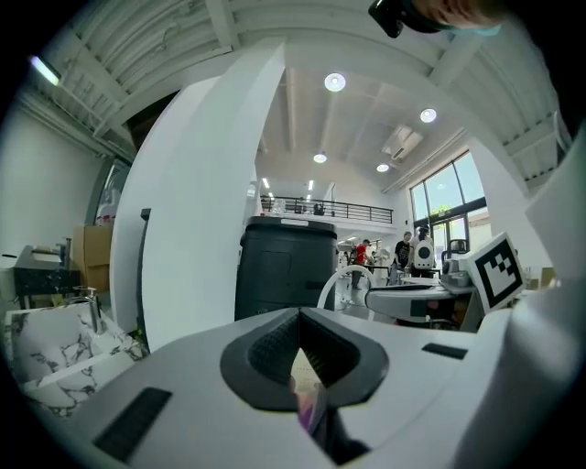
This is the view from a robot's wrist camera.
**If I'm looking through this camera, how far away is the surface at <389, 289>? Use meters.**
0.161m

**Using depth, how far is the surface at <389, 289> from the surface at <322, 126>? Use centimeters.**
577.8cm

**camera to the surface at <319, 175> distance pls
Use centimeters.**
562.3cm

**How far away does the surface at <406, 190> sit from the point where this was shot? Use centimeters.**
484.5cm

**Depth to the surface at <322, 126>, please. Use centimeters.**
417.0cm

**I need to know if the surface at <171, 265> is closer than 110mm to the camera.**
Nope

